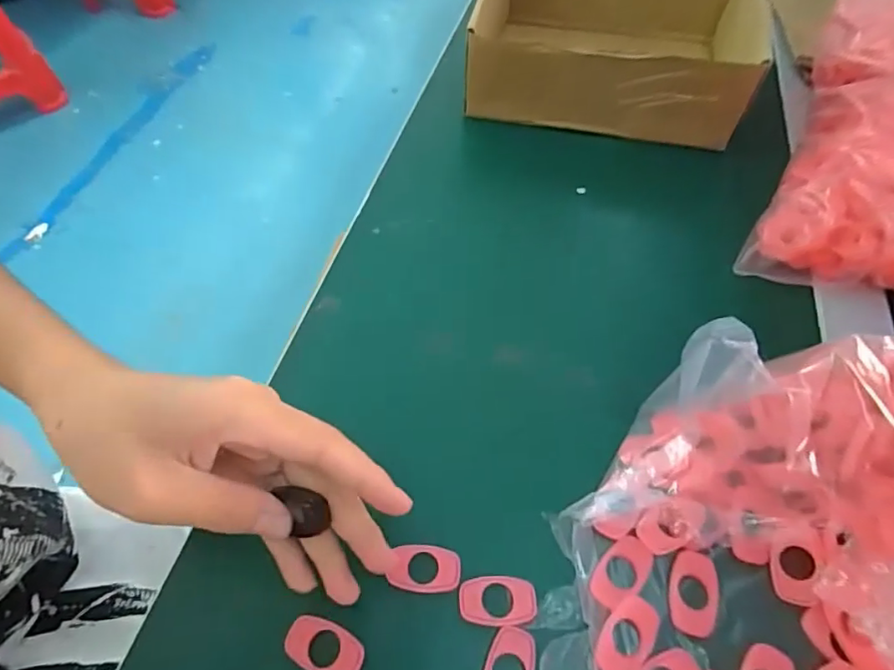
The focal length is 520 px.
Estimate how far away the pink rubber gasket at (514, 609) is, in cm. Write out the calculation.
Endpoints: (458, 601), (536, 601)
Real size ≈ 3.3 cm
Size in the image = 536 − 458 = 78 px
Depth = focal length × real size ÷ size in the image = 520 × 3.3 ÷ 78 = 22.0 cm
